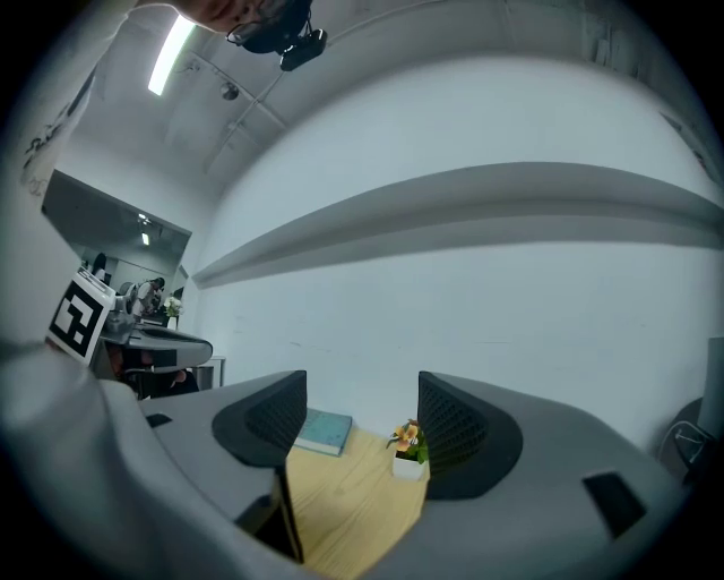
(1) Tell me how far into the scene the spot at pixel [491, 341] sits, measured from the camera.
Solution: 37.8 cm
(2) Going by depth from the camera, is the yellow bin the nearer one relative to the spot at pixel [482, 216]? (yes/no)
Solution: I can't see the yellow bin here.
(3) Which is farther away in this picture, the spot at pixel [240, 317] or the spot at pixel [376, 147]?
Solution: the spot at pixel [240, 317]
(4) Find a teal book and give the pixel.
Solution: [325, 432]
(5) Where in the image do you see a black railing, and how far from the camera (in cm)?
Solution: I can't answer that: there isn't a black railing in the photo.
